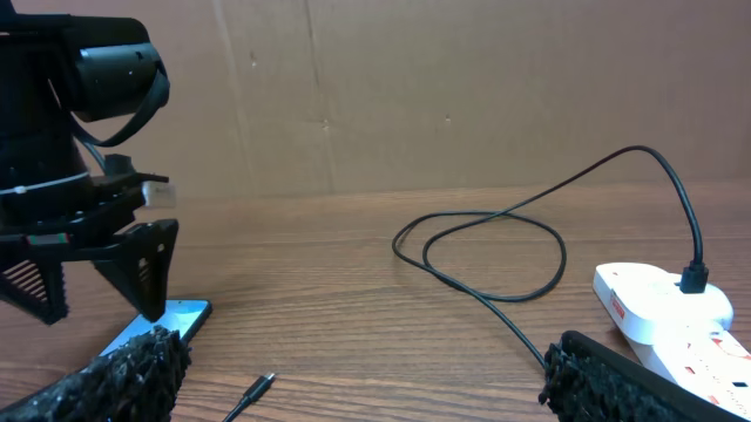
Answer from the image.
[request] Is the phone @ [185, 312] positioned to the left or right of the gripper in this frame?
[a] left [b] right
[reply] [a] left
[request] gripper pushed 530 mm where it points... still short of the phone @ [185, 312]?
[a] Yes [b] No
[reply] [b] No
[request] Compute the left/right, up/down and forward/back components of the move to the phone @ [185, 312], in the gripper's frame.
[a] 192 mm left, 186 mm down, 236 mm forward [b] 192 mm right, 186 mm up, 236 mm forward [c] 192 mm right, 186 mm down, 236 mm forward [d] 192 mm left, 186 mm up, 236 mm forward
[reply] [a] 192 mm left, 186 mm down, 236 mm forward
